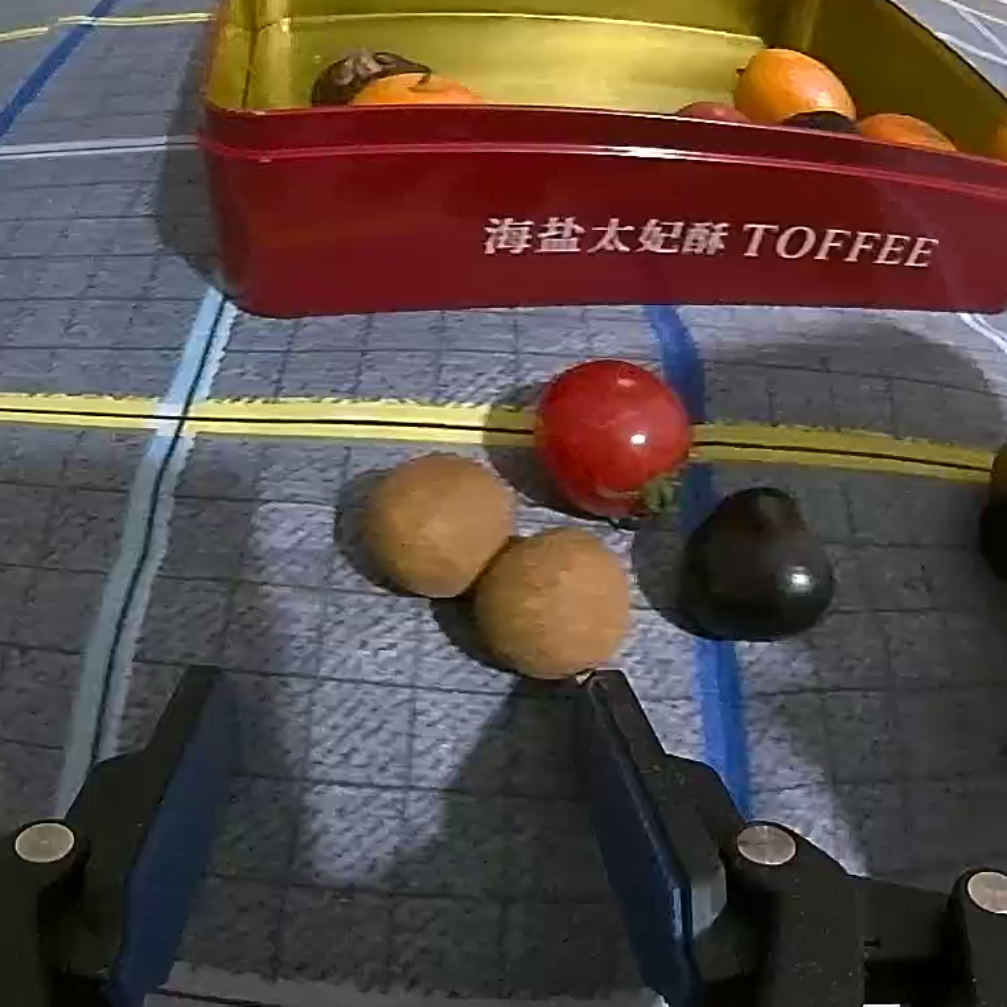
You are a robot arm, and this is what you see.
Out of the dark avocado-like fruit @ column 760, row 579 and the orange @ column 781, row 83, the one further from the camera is the orange.
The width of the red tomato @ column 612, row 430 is 2.7cm.
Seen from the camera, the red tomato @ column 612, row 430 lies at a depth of 13.4cm.
